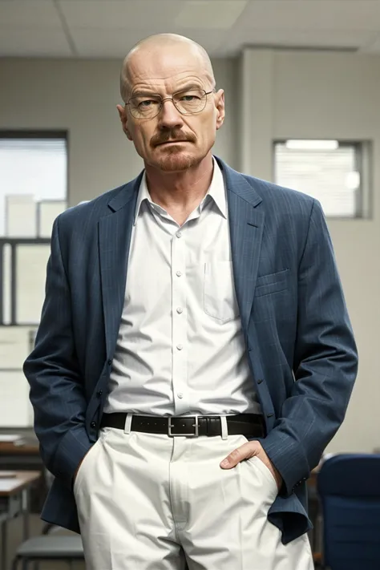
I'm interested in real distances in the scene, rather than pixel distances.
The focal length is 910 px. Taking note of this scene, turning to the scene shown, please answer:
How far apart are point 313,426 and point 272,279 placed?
0.27 metres

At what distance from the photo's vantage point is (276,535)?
1550 millimetres

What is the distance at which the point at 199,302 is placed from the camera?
161 cm

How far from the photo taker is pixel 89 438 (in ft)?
5.33

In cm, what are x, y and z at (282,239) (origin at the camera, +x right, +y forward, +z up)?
(17, 165, 8)

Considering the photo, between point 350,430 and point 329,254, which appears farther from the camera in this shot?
point 350,430

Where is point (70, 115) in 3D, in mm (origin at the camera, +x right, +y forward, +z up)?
(-888, 6703, 1253)

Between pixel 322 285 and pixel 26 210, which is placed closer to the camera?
pixel 322 285

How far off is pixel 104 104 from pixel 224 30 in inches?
42.7

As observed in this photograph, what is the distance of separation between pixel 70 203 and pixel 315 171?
6.05ft

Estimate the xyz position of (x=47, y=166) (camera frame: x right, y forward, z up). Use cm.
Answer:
(-108, 684, 90)

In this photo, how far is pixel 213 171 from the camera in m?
1.75

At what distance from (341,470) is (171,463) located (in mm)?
1931

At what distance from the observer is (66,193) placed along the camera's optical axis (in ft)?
22.2

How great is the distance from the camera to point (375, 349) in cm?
665

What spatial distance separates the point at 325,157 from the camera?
22.3 feet

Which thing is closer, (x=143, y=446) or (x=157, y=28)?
(x=143, y=446)

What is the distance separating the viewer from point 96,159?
6.69 metres

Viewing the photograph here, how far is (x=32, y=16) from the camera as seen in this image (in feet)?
19.4

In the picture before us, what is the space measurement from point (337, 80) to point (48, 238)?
244 centimetres

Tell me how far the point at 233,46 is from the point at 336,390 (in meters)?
5.25
